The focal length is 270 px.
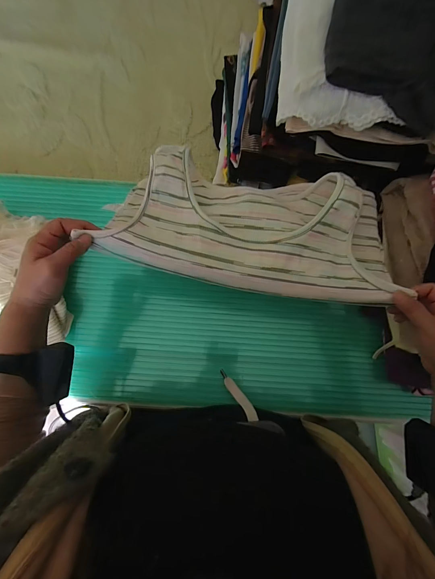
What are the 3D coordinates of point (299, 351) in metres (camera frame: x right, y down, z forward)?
(0.203, 0.153, 0.667)

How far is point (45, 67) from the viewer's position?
644 millimetres

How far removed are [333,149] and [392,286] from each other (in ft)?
0.714

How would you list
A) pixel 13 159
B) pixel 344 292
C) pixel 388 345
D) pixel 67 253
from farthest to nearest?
pixel 13 159 → pixel 388 345 → pixel 344 292 → pixel 67 253

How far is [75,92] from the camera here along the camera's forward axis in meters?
0.633

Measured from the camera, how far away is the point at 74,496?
189 mm

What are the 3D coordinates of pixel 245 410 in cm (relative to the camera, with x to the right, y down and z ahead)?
(4.3, 18.5, 41.4)

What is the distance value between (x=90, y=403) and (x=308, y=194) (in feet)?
1.645

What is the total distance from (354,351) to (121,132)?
2.352ft

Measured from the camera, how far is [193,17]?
670mm

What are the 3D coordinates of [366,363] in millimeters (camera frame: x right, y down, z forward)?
(311, 155, 565)

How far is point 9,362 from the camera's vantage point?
12.47 inches

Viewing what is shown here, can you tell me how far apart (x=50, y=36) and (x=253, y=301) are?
0.815 m

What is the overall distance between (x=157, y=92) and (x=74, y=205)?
33.0 cm

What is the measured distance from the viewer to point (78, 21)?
66.2 cm

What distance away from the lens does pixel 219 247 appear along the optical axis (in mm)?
352

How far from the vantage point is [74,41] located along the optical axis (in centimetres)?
65.0

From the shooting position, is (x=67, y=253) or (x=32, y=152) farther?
(x=32, y=152)

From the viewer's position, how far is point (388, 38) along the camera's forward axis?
0.334 m

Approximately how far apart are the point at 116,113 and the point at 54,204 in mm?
256

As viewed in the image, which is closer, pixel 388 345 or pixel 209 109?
pixel 388 345

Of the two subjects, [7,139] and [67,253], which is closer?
[67,253]

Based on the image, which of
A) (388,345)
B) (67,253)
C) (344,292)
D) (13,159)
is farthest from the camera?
(13,159)
